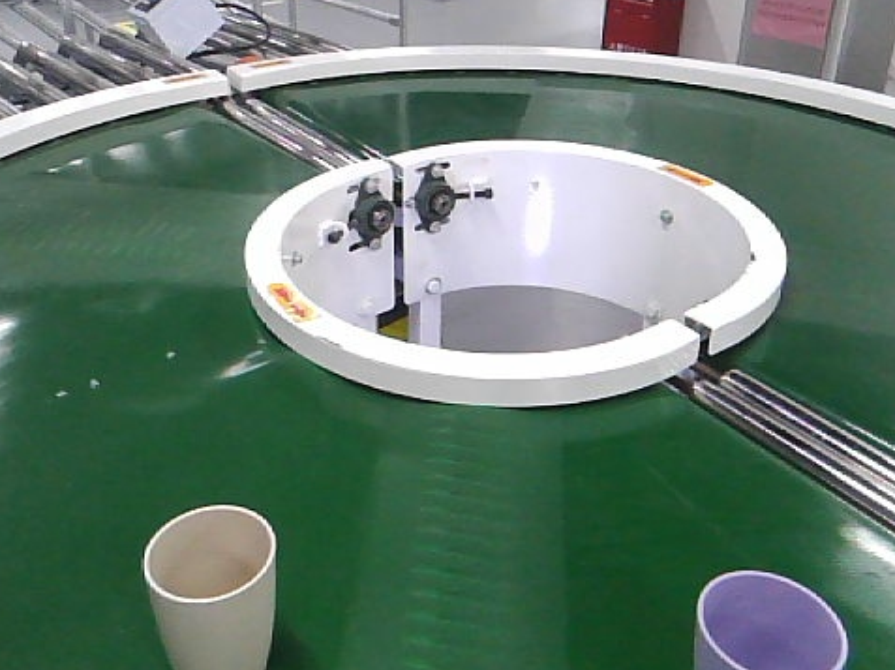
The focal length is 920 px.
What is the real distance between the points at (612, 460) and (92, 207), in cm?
81.5
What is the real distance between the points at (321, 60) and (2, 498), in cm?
117.6
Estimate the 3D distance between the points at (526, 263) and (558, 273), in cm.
5.1
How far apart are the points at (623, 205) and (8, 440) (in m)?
0.857
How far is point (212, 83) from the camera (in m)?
1.675
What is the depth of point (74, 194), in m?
1.305
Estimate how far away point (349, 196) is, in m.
1.253
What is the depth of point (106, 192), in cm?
132.6
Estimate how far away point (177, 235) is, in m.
1.183
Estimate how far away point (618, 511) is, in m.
0.743
